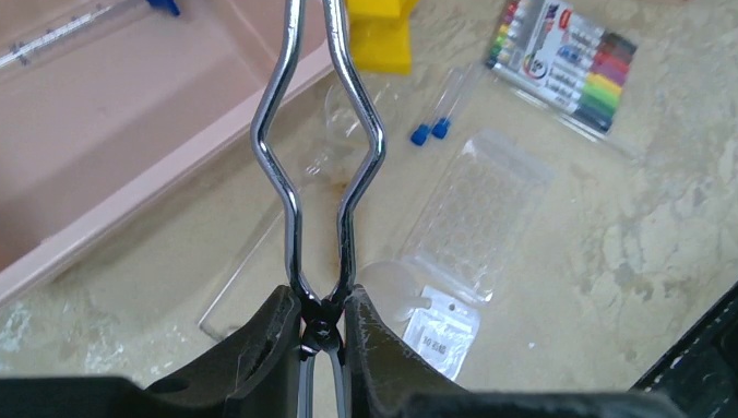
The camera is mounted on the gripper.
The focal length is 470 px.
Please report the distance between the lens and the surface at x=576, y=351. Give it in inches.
Its depth is about 17.4 in.
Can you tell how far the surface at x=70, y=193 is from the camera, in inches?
It's roughly 13.4 in from the lens.
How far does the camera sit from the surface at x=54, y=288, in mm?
The depth is 334 mm.
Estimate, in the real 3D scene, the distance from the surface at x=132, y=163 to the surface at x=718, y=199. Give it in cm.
That's roughly 57.5 cm.
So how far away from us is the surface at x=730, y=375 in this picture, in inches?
It's about 18.6 in away.
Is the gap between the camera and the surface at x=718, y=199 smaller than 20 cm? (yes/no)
no
